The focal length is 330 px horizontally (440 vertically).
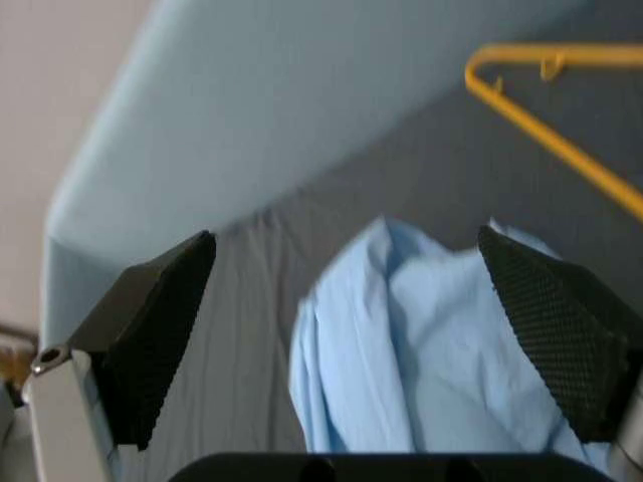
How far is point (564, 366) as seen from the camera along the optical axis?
8.5cm

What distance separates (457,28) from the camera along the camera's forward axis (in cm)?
47.5

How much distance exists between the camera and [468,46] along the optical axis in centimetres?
48.8
